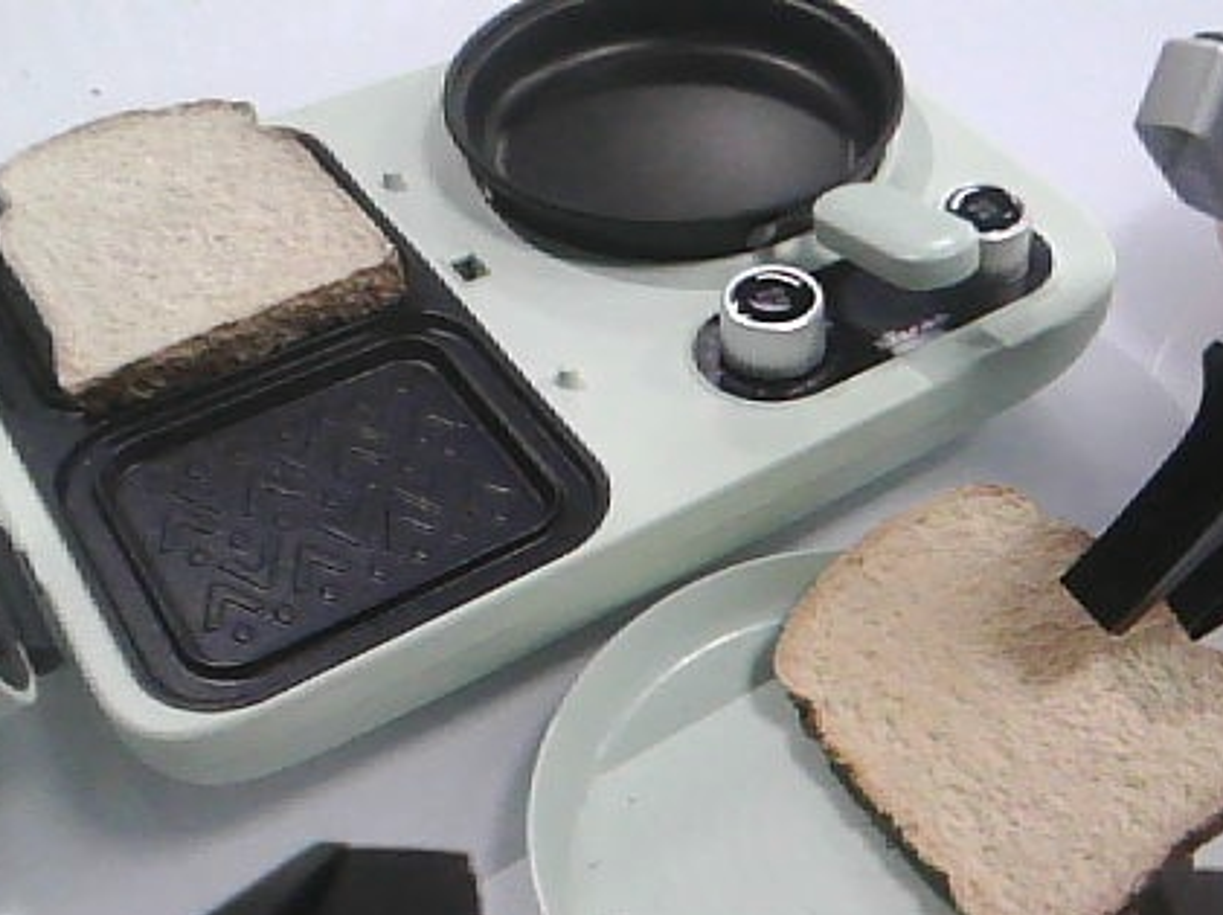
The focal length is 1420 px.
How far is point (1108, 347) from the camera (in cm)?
54.8
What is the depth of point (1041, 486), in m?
0.502
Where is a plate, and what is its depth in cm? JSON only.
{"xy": [736, 913], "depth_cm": 38.9}
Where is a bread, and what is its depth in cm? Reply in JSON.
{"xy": [1038, 753], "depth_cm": 39.5}
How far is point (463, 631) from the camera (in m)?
0.390
